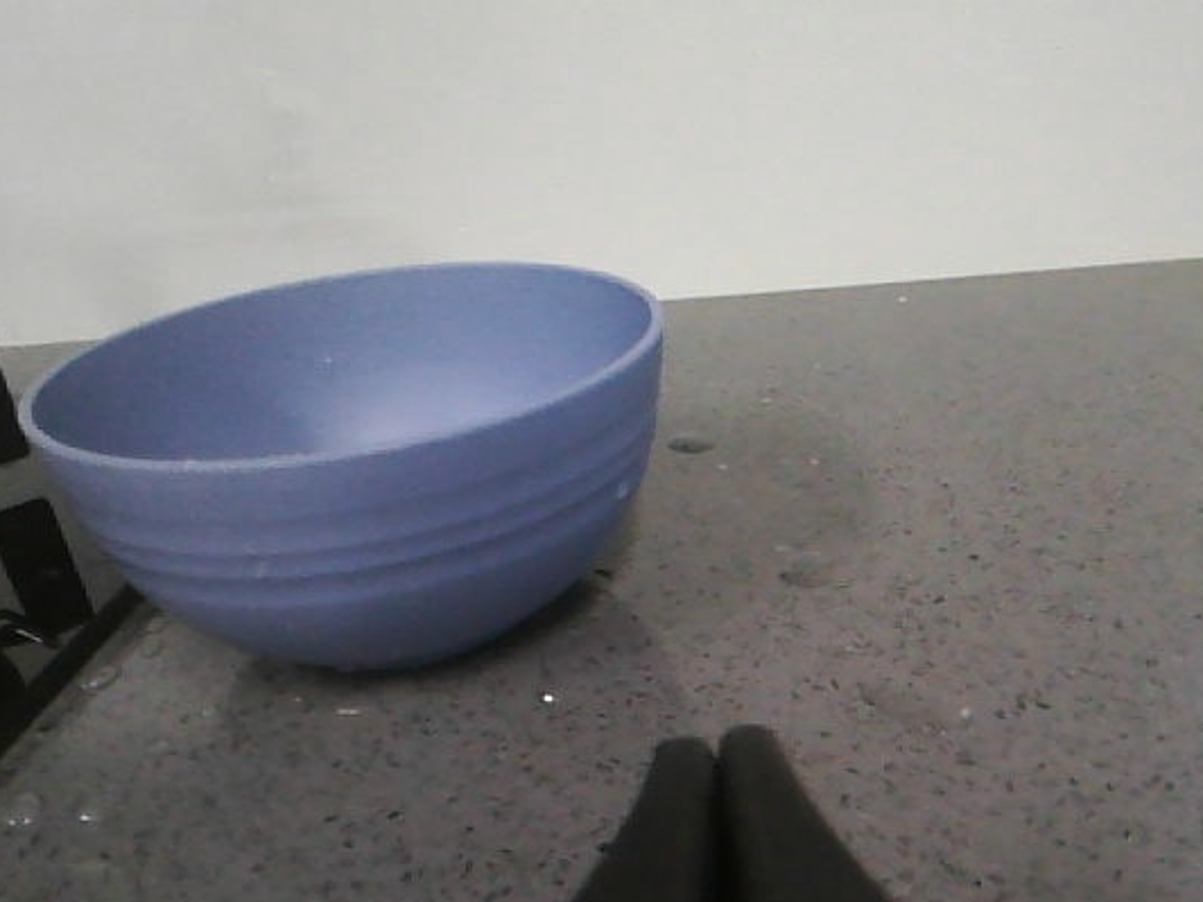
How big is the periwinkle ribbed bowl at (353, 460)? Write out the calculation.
Real size ≈ 12.1 cm
Edge pixels: (76, 507), (652, 435)
Apparent size = sqrt((652 - 76)^2 + (507 - 435)^2) = 580 px
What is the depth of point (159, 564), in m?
0.22
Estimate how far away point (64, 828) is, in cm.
23.0
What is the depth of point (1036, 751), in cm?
22.8
